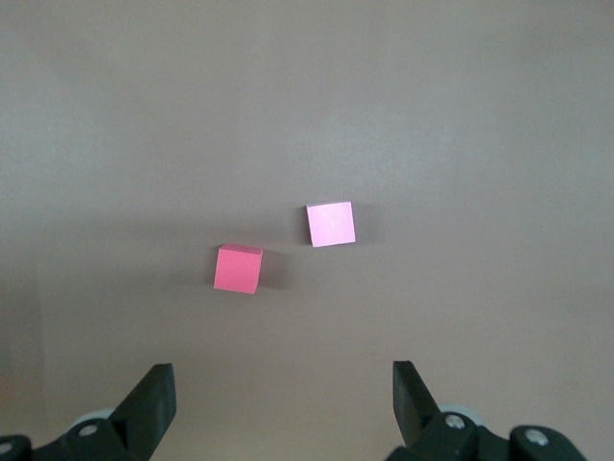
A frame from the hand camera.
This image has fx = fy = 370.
### With the gripper opened to 6 in, will the red block fit between the fingers? Yes or no?
Yes.

### How far does the camera sit from the red block?
21 in.

